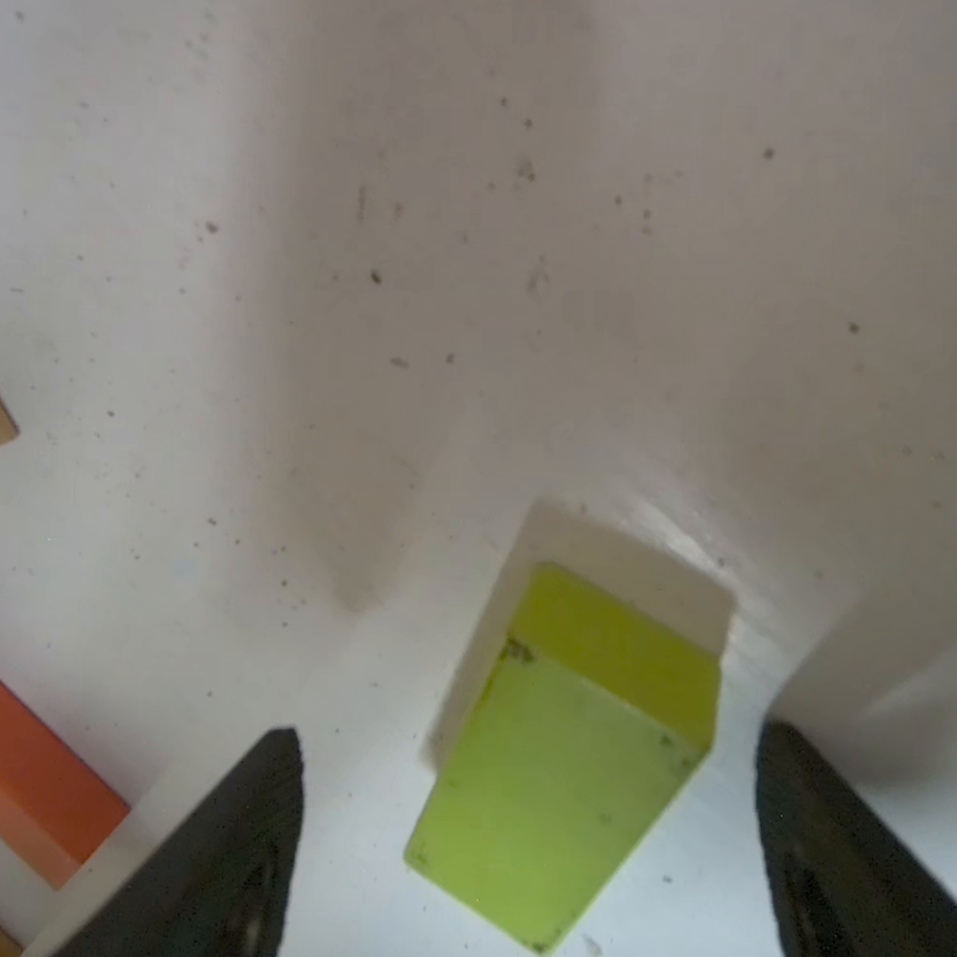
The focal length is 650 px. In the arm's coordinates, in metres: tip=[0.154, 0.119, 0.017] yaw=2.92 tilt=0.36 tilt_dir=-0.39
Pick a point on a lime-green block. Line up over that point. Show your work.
Lime-green block: at (563, 768)
Spot straight below the gripper: (526, 764)
Gap right in the picture ~ 0.006 m
Gap up in the picture ~ 0.001 m
Picture right, in the arm's axes = (cos(yaw), sin(yaw)) = (cos(2.92), sin(2.92)) = (-0.976, 0.220)
Picture up, in the arm's axes = (-sin(yaw), cos(yaw)) = (-0.220, -0.976)
Move = gap right * picture right + gap up * picture up = 0.006 * (-0.976, 0.220) + 0.001 * (-0.220, -0.976) = (-0.006, 0.000) m
New position = tip + move = (0.154, 0.119) + (-0.006, 0.000) = (0.148, 0.119) m
Length of the move = sqrt((-0.006)**2 + 0.000**2) = 0.006 m
Lined up to begin with (within 0.02 m)? 0.006 < 0.02, so yes
